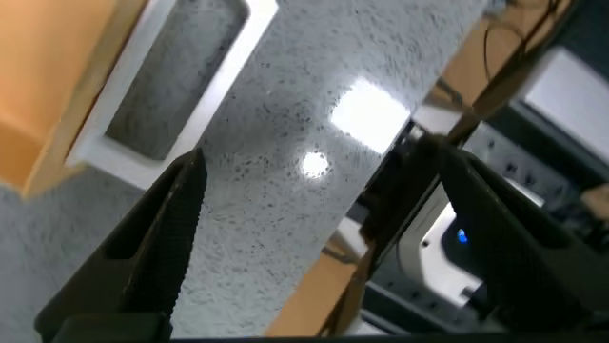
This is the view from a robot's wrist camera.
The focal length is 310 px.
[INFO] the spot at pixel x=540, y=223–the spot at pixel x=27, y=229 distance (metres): 0.31
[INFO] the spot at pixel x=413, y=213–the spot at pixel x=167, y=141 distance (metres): 0.24
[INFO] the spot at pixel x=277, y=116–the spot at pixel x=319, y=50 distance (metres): 0.06
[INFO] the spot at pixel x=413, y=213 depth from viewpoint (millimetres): 320
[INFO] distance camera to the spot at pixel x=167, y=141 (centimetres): 22
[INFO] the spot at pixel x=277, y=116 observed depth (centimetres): 23
